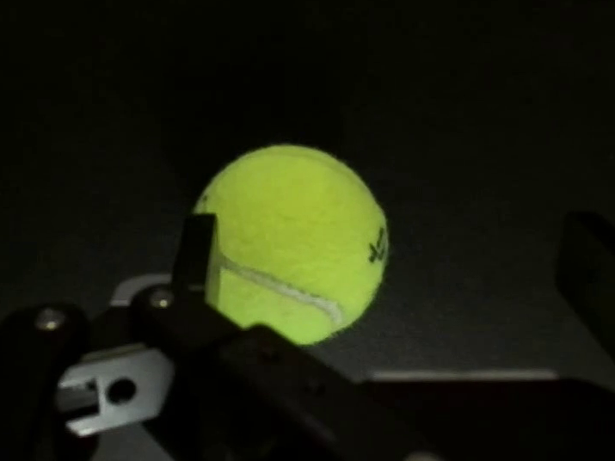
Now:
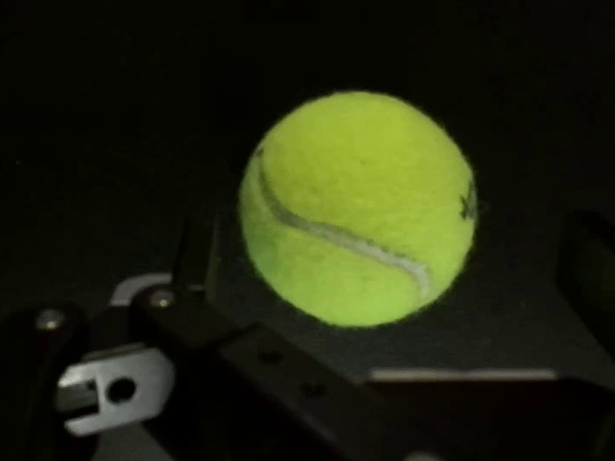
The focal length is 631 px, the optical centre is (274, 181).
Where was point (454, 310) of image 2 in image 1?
[381, 318]
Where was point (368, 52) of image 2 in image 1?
[309, 97]
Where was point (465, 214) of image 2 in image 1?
[374, 258]
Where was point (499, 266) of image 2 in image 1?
[421, 281]
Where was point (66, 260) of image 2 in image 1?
[40, 274]
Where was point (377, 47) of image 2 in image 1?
[316, 92]
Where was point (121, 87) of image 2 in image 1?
[88, 126]
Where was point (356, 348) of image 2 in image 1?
hidden
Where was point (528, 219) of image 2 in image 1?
[448, 241]
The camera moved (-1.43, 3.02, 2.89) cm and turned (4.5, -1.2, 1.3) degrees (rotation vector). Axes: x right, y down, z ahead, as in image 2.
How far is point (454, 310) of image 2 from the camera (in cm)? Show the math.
In image 1: (381, 318)
Lens distortion: small
Corrected for the turn = (381, 318) rotated by (-4.5, 1.2, -1.3) degrees = (401, 369)
Shift in y = 369 - 310 = 59 px
Pixels from centre = 369 - 181 = 188 px
Depth = (focal length * move down - pixels from centre * move ahead) / shift = (631 * 3.02 - 188 * 2.89) / 59 = (1905.62 - 543.32) / 59 = 1362.3 / 59 = 23.1 cm
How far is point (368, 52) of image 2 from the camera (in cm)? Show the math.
In image 1: (309, 97)
Lens distortion: small
Corrected for the turn = (309, 97) rotated by (-4.5, 1.2, -1.3) degrees = (321, 146)
Shift in y = 146 - 52 = 94 px
Pixels from centre = 146 - 181 = -35 px
Depth = (focal length * move down - pixels from centre * move ahead) / shift = (631 * 3.02 - (-35) * 2.89) / 94 = (1905.62 - (-101.15)) / 94 = 2006.77 / 94 = 21.3 cm
